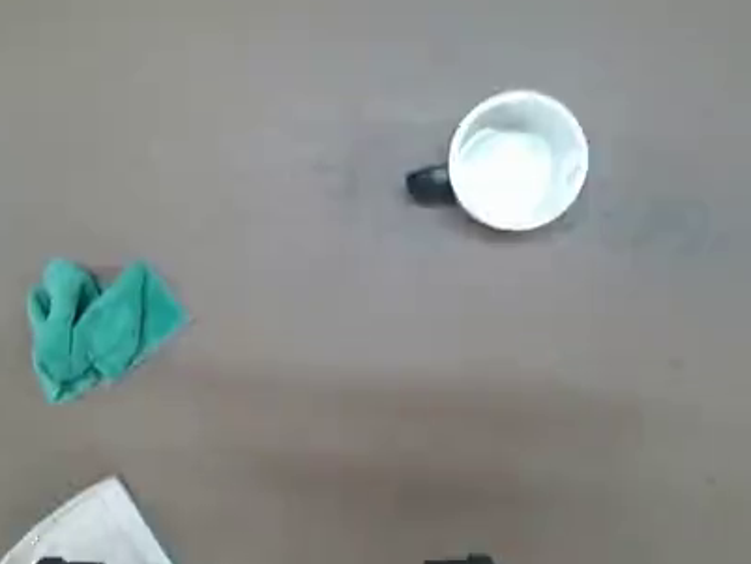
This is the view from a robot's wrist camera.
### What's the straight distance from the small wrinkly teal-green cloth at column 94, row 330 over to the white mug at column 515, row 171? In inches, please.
14.6 inches

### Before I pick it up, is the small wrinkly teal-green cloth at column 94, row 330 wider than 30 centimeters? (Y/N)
N

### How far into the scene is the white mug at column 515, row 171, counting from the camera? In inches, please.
22.6 inches

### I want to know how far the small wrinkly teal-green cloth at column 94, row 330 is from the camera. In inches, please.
24.1 inches

